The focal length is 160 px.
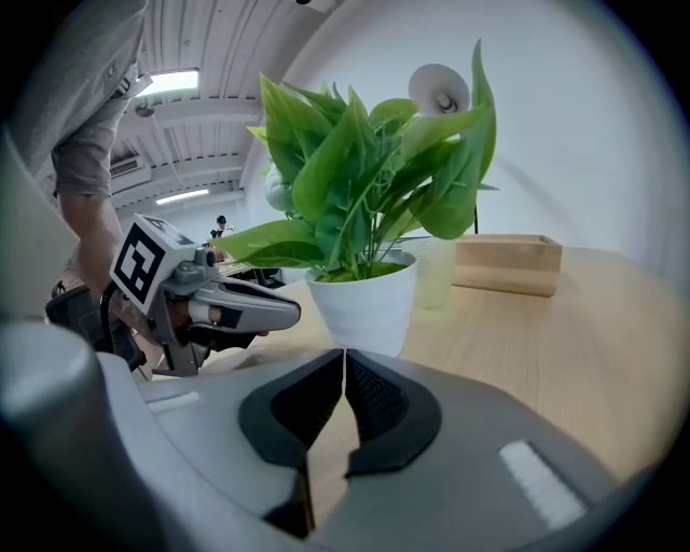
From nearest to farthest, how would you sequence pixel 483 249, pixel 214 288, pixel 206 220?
pixel 214 288 < pixel 483 249 < pixel 206 220

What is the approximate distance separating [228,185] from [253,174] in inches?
80.22

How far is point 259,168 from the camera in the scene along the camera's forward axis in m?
2.22

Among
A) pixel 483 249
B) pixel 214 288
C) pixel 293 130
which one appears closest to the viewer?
pixel 293 130

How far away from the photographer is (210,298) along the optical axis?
127 mm

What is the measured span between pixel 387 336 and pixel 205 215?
513.6 cm

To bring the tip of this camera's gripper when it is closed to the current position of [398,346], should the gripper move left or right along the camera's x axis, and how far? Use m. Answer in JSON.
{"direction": "right", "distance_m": 0.061}

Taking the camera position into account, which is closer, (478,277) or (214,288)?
(214,288)

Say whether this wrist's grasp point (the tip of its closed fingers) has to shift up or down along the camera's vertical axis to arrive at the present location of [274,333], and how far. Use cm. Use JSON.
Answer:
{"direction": "down", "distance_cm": 4.2}

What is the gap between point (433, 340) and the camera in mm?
160

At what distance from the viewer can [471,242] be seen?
221 millimetres

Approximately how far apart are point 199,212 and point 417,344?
519.5 cm

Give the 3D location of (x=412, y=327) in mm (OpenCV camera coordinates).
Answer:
(83, 68, 190)

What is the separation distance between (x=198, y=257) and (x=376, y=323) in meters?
0.21

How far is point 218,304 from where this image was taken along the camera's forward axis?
12.7 centimetres

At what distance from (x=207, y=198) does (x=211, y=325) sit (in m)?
4.85

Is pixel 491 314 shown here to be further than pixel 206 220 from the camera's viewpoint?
No

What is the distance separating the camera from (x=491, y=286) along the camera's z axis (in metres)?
0.21

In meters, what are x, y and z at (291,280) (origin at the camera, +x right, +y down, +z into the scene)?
(-0.831, 0.123, 2.430)

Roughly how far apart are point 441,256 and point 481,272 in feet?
0.30

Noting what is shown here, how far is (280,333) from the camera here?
23.2 centimetres

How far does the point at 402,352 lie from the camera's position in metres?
0.16

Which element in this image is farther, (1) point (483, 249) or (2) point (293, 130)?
(1) point (483, 249)

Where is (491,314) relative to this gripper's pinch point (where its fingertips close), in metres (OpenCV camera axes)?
(0.197, 0.001, 0.061)

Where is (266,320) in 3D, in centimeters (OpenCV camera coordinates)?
(-7.8, 4.8, 14.9)

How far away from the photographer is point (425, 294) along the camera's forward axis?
21.8 cm

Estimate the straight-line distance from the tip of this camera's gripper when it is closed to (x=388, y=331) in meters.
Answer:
0.06
